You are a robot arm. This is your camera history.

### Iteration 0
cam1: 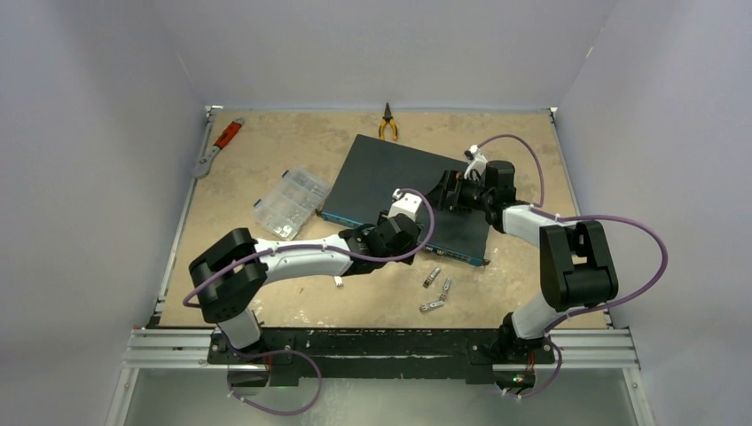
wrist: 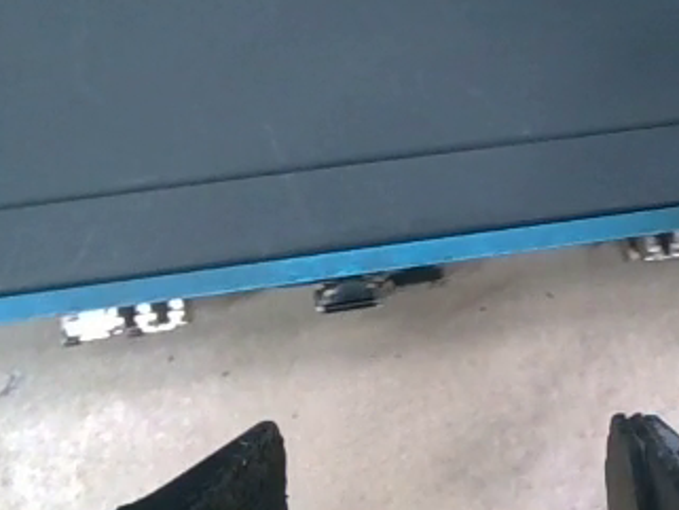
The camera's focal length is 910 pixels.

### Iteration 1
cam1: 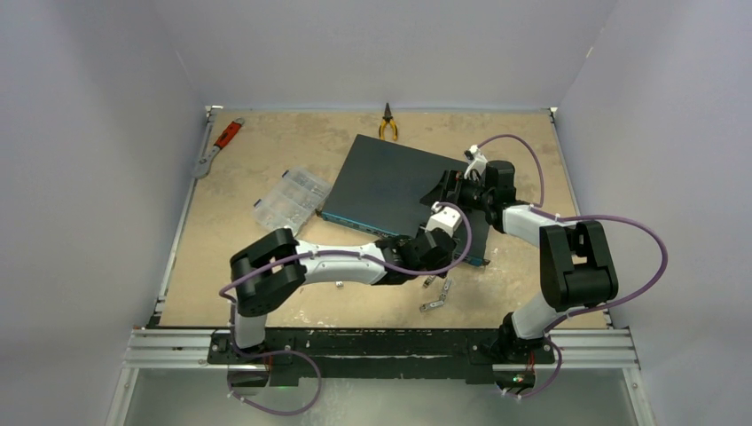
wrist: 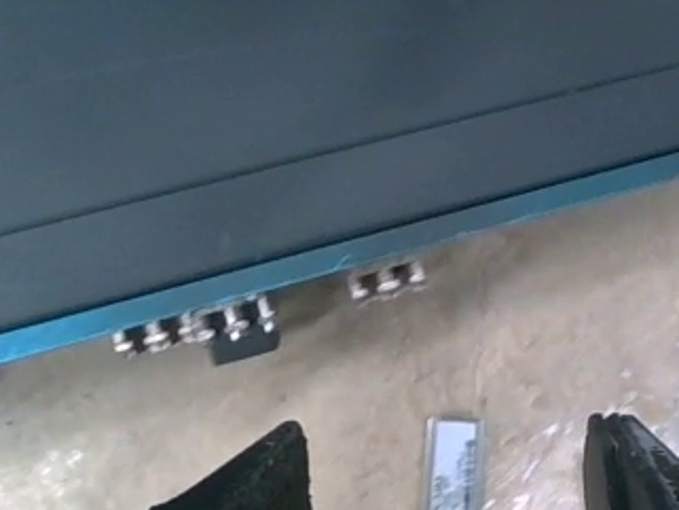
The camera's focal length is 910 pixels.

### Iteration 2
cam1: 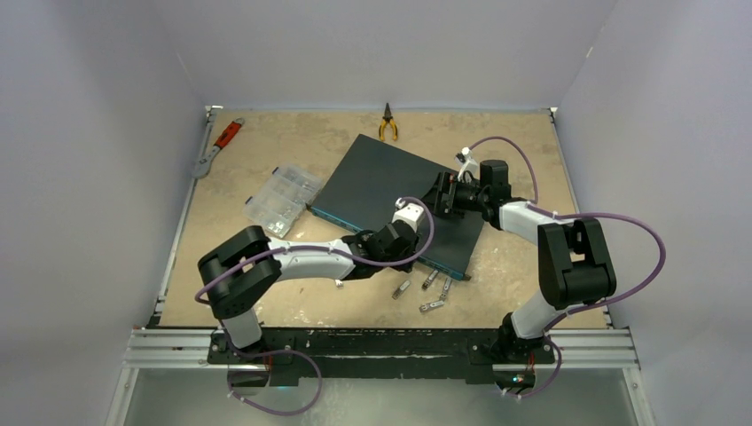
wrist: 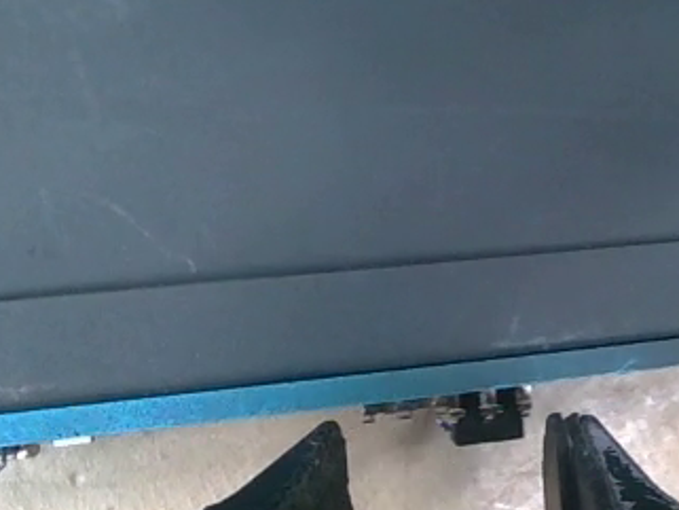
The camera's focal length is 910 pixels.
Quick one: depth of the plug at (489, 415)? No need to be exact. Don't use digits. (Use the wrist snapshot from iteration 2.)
One hundred fifty millimetres
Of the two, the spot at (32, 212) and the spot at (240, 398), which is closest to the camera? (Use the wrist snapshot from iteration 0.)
The spot at (32, 212)
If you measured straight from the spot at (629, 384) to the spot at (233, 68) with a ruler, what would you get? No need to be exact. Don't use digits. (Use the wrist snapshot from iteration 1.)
One hundred fourteen millimetres
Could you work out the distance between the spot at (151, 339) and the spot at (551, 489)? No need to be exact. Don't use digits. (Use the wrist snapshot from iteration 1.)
Ninety-seven millimetres
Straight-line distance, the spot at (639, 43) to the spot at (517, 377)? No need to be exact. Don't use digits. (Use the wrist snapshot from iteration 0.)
Eighty-three millimetres
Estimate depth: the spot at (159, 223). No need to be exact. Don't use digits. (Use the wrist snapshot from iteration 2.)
One hundred thirty-seven millimetres
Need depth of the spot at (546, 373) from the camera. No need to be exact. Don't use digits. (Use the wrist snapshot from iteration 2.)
One hundred forty millimetres
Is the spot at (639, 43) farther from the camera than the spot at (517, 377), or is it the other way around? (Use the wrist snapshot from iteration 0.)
The spot at (517, 377)
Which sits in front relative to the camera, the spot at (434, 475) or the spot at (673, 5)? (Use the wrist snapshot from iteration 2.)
The spot at (673, 5)
